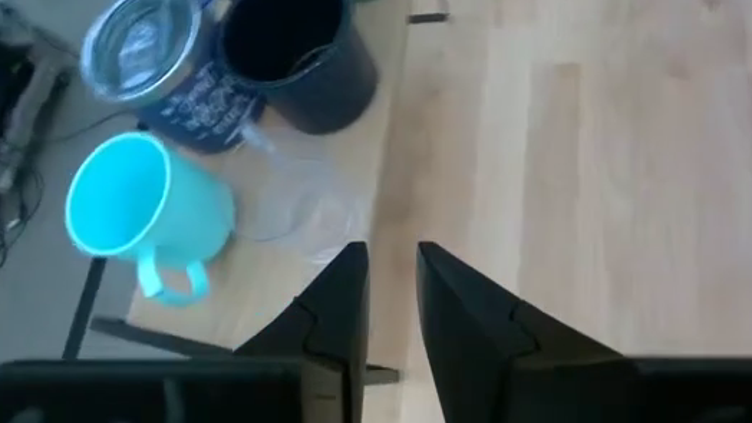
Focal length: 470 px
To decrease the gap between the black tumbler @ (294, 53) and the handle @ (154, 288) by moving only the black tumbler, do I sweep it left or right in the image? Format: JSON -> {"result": "left"}
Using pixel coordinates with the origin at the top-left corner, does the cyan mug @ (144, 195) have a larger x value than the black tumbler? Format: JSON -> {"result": "no"}
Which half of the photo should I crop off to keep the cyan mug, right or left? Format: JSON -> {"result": "right"}
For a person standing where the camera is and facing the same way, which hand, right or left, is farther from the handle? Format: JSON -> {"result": "right"}
